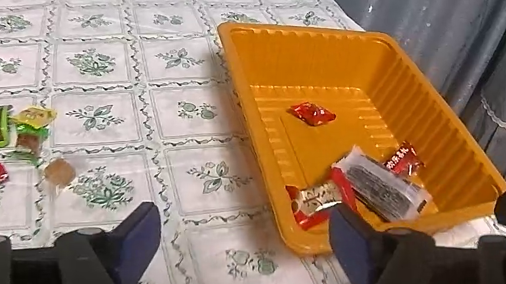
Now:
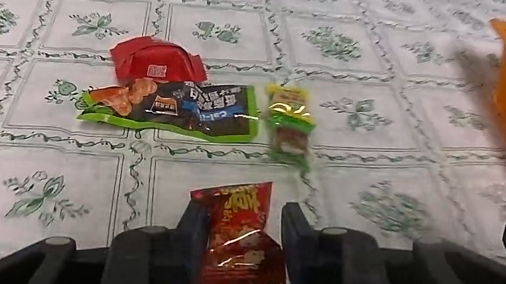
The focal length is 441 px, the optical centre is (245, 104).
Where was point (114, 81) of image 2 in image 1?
out of view
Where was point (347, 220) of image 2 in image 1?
[63, 196]
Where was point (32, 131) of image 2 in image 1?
out of view
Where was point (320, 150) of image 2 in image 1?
[56, 147]
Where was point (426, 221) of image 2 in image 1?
[129, 195]
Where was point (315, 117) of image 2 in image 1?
[56, 123]
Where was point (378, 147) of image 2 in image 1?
[104, 142]
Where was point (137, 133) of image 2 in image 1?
out of view
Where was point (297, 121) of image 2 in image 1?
[38, 128]
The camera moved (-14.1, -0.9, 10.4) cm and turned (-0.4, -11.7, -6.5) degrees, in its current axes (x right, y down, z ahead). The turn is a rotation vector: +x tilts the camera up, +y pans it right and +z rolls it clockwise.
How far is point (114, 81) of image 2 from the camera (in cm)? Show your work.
Match in image 1: out of view, so can't triangulate
Depth ≈ 29.9 cm
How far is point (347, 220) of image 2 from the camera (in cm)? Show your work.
Match in image 1: (63, 196)
Lens distortion: too large to triangulate
Depth ≈ 24.2 cm
